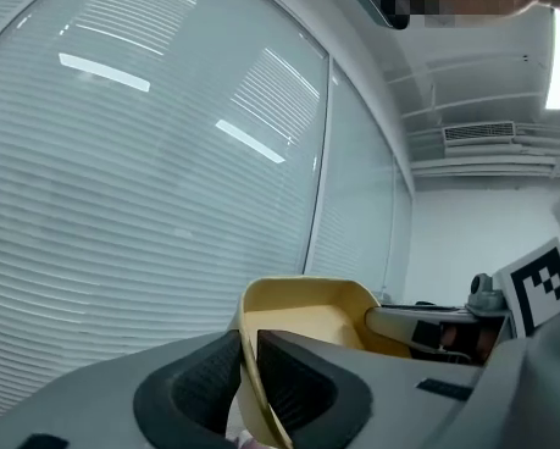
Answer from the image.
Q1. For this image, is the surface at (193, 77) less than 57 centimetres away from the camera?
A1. Yes

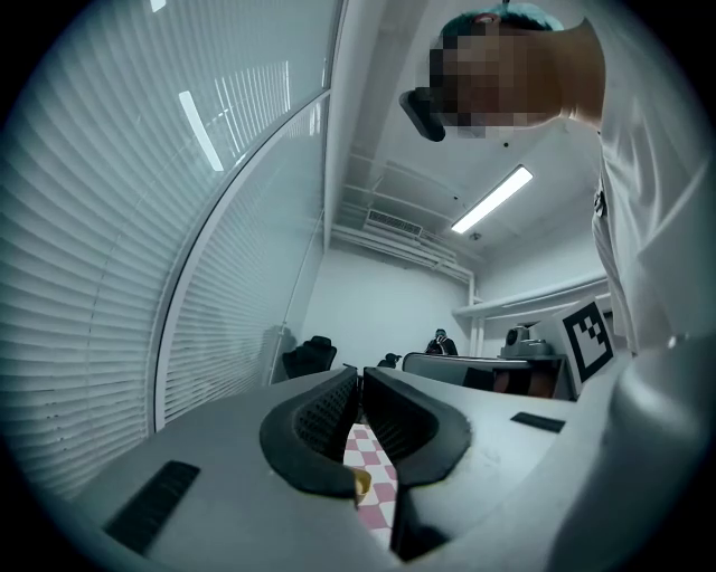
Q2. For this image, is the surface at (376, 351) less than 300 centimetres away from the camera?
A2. Yes

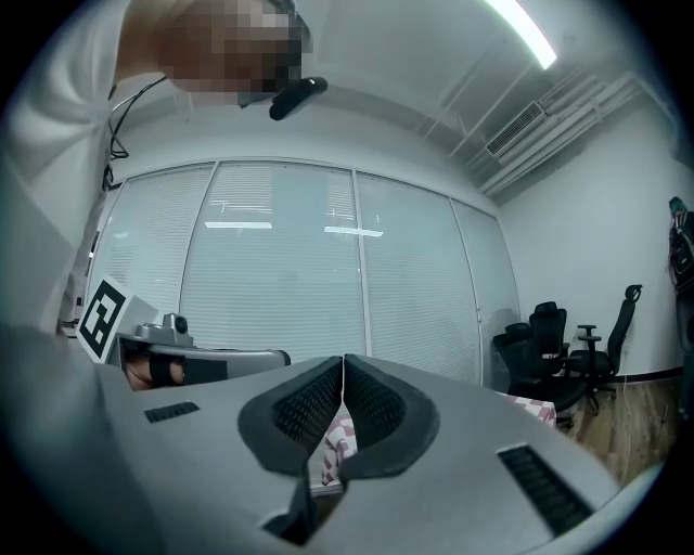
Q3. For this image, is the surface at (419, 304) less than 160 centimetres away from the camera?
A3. Yes

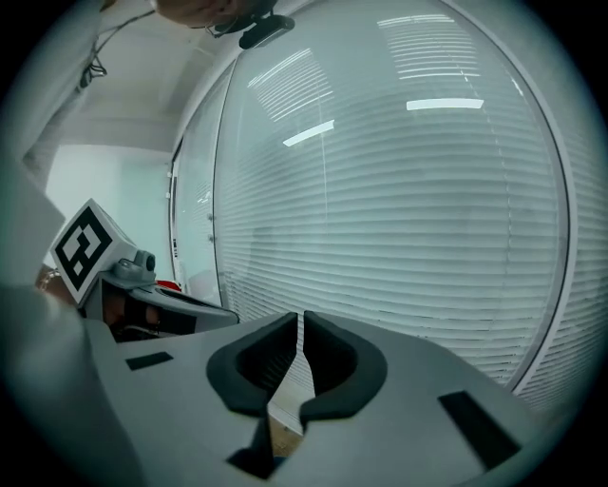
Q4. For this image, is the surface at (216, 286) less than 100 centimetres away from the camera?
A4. Yes

